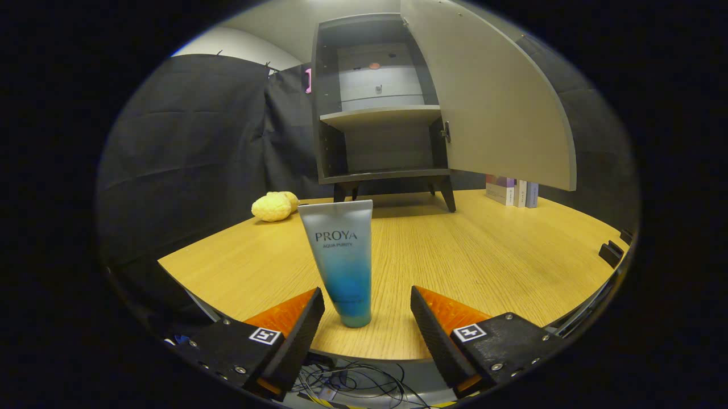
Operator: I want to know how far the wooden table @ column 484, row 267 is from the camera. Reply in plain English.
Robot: The photo places the wooden table @ column 484, row 267 at a depth of 0.218 metres.
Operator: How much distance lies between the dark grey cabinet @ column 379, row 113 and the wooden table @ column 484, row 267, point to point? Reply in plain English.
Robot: Taking depth into account, the dark grey cabinet @ column 379, row 113 and the wooden table @ column 484, row 267 are 0.470 metres apart.
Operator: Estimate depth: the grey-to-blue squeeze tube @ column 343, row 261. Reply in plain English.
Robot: In camera coordinates, the grey-to-blue squeeze tube @ column 343, row 261 has a depth of 0.117 metres.
